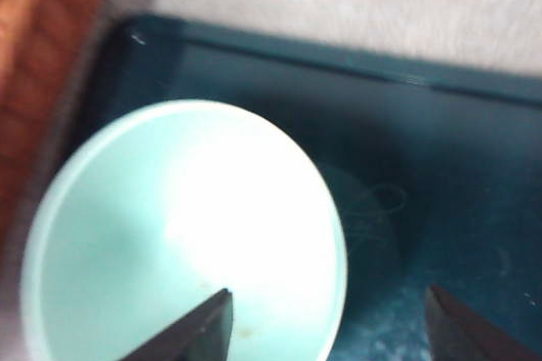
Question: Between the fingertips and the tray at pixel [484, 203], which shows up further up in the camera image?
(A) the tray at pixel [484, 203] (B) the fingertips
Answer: (A)

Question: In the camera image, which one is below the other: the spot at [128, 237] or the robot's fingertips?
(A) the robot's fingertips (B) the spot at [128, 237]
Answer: (A)

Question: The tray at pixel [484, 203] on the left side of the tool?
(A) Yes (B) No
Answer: (B)

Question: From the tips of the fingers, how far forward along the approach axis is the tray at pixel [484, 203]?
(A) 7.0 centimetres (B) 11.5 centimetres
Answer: (A)

